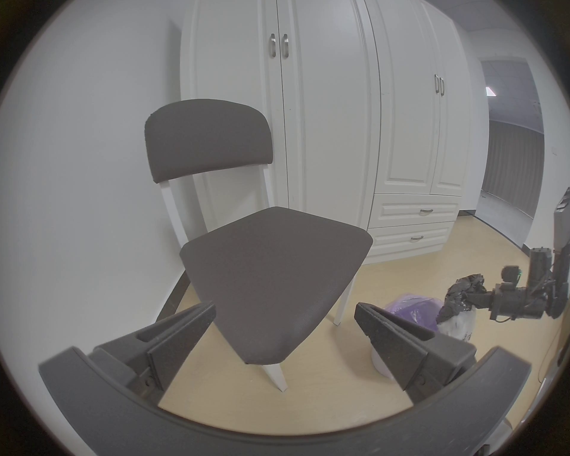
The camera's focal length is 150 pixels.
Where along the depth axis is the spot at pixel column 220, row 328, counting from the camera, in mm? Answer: The camera is 183 mm from the spot at pixel column 220, row 328.
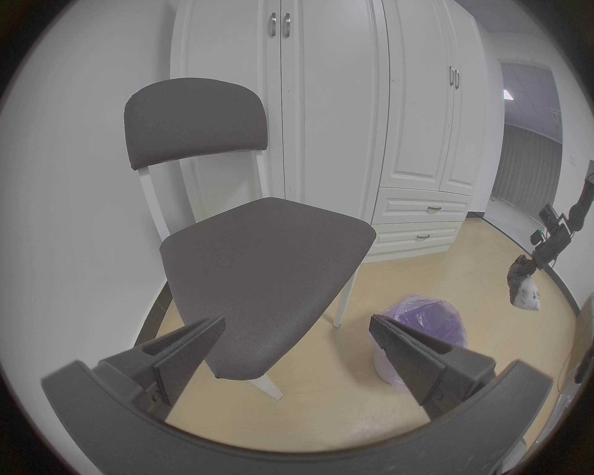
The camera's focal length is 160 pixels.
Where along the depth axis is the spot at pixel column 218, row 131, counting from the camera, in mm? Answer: The camera is 337 mm from the spot at pixel column 218, row 131.
